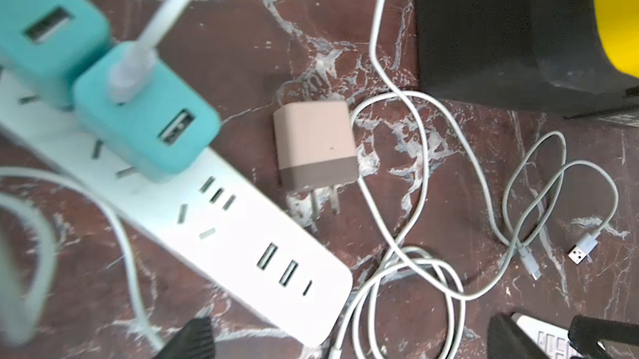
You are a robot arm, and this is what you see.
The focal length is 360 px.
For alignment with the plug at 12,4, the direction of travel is left.
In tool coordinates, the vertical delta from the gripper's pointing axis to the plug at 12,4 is 7.2cm up.
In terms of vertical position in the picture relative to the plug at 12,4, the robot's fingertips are further down.
